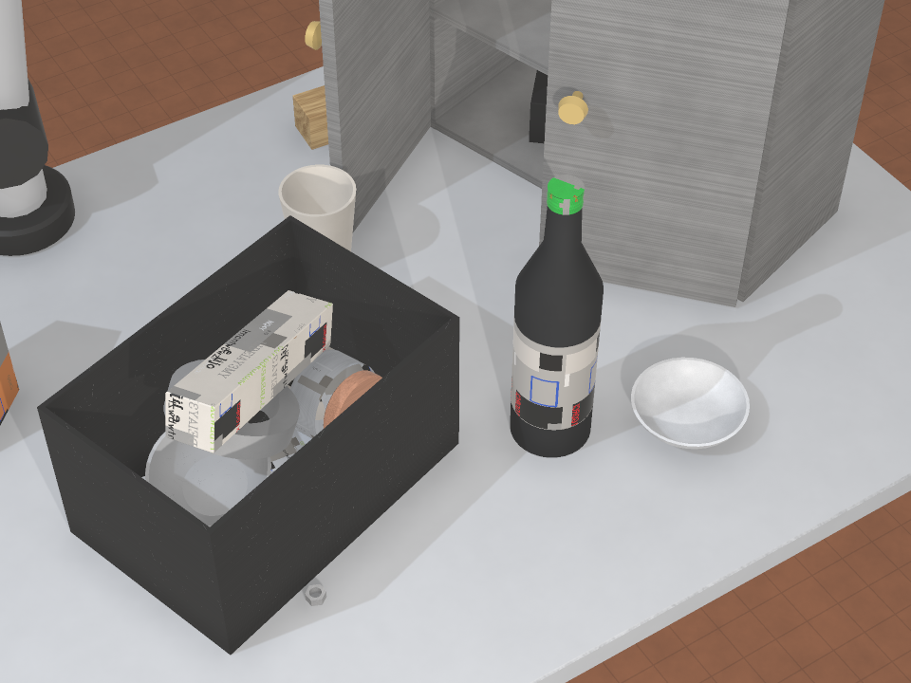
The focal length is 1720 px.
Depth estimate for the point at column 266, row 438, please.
4.6 ft
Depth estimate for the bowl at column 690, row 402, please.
5.3 ft
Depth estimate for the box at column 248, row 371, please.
4.5 ft
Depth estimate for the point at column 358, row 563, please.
4.9 ft
